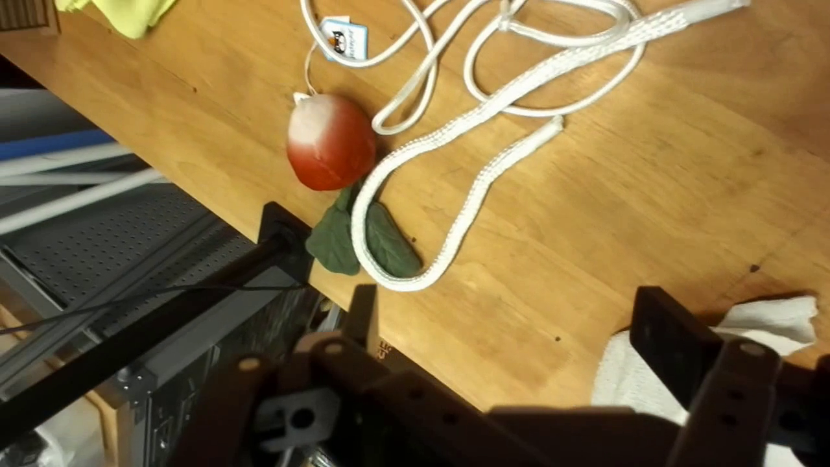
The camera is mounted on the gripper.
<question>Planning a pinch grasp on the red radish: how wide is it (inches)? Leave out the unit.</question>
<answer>2.9</answer>
